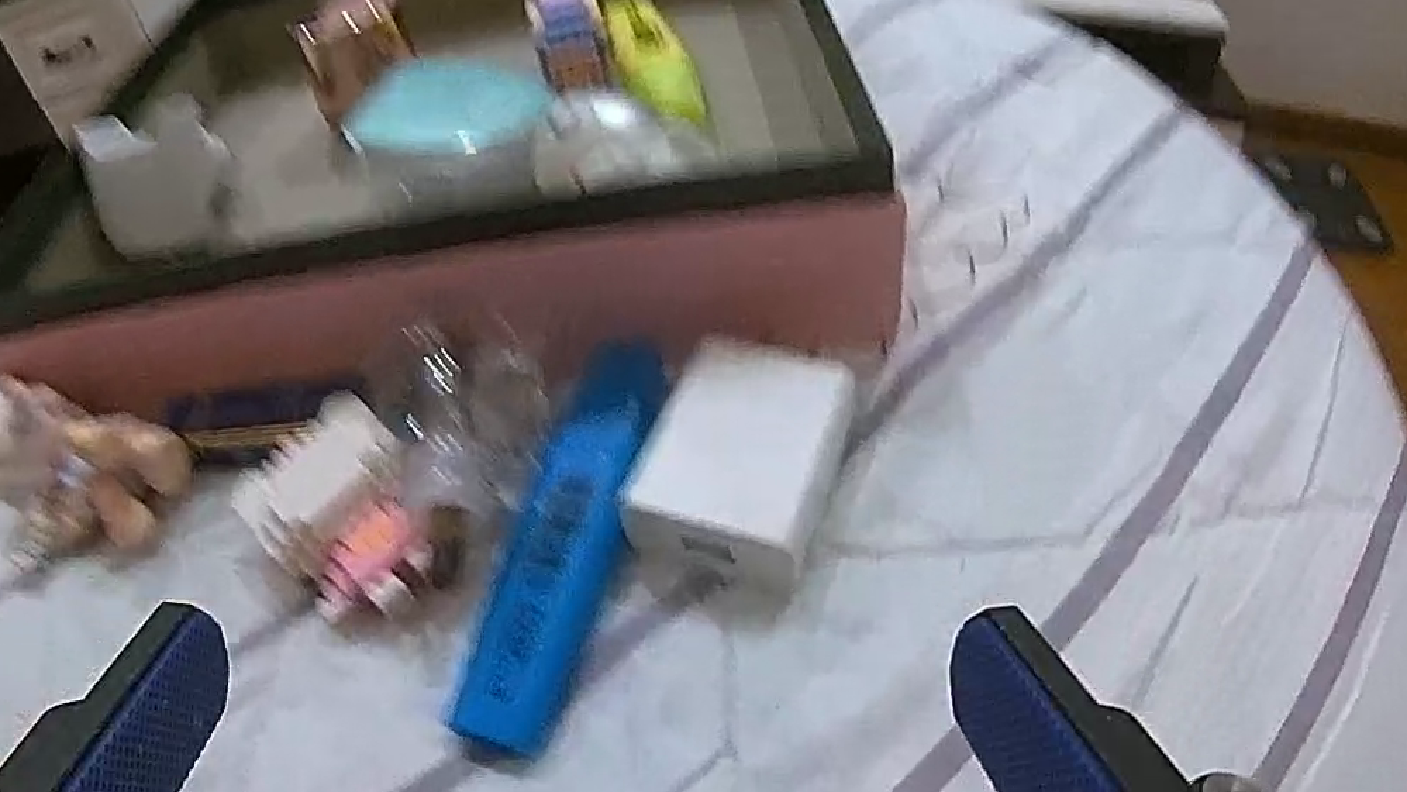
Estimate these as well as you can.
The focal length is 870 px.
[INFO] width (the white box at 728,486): 4 centimeters
